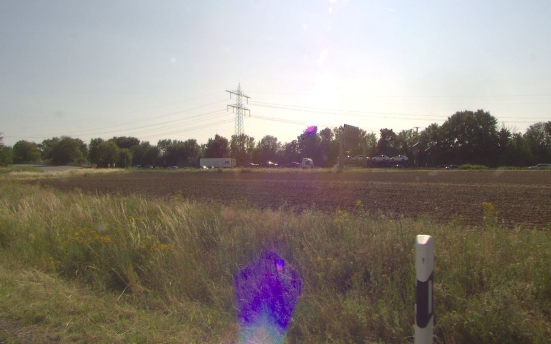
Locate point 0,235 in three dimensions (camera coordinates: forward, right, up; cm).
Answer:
(893, -626, -139)

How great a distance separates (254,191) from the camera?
1786 centimetres

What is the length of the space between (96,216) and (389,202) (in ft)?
28.2

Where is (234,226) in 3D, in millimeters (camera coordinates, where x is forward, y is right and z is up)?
(7550, -795, -1040)

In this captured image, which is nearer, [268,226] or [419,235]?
[419,235]

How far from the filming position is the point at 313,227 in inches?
251

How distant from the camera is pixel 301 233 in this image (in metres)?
6.25

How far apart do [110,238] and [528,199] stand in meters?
12.6

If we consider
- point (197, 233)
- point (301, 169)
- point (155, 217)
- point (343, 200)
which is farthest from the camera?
point (301, 169)

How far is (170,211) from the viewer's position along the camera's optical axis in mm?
8720

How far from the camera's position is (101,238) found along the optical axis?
7107mm

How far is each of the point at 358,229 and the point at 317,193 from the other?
1019 centimetres

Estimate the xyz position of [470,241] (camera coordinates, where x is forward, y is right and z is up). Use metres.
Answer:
(5.34, 2.82, -0.96)

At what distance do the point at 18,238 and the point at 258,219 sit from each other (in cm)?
448

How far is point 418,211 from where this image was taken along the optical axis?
10260 millimetres

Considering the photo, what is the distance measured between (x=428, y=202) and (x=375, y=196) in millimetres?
2356

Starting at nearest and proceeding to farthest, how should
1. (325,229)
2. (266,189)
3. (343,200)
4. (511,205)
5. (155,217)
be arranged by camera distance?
(325,229) < (155,217) < (511,205) < (343,200) < (266,189)

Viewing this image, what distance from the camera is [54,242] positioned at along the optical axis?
742 cm

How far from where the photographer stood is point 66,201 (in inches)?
450

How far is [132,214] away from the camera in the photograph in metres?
8.73

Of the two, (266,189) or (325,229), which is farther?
(266,189)

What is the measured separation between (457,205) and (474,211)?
111 centimetres
